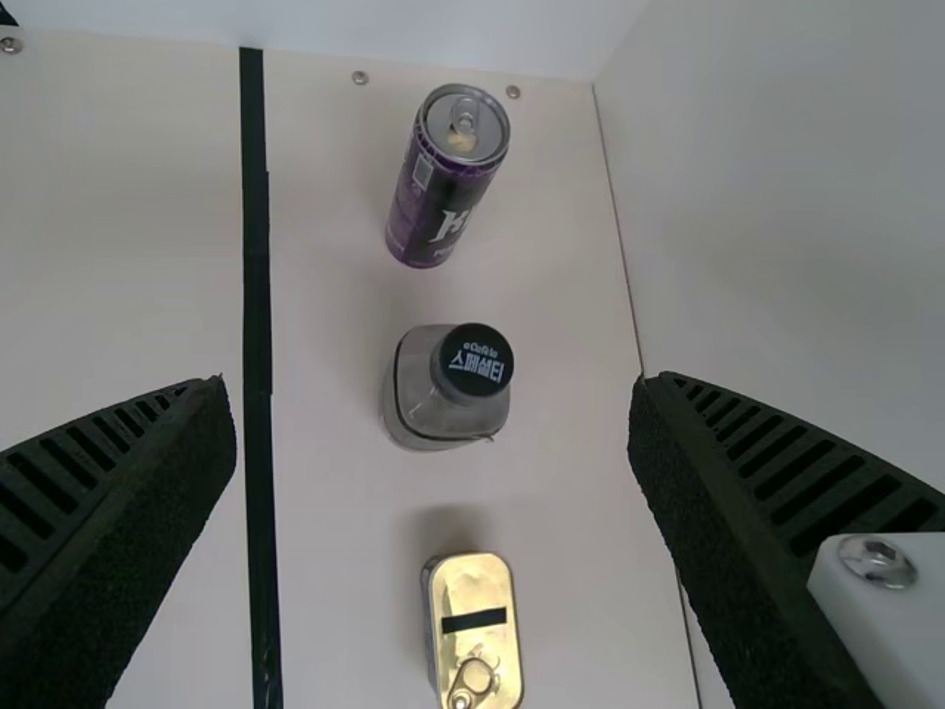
Width-wise, the can located at (458, 146) comes in at 5.2cm.
The width of the black cap is 3.7cm.
The camera's distance to the black cap comes out to 28.6cm.
